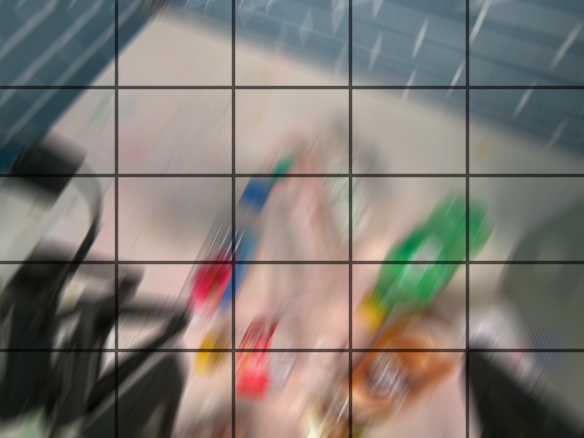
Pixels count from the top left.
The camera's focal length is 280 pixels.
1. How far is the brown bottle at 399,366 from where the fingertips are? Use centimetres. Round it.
20 cm
